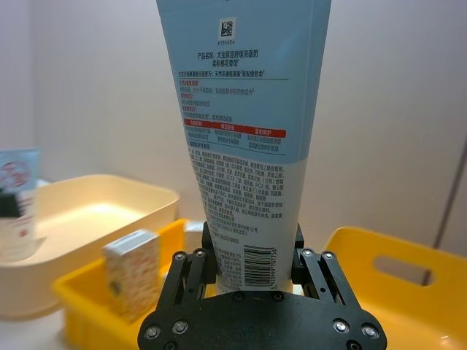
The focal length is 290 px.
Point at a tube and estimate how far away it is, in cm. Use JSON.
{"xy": [18, 163], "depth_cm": 43.2}
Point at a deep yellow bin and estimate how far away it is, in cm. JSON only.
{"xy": [420, 317], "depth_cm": 41.1}
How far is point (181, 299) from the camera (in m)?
0.133
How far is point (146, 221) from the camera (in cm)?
49.2
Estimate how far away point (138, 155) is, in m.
0.645
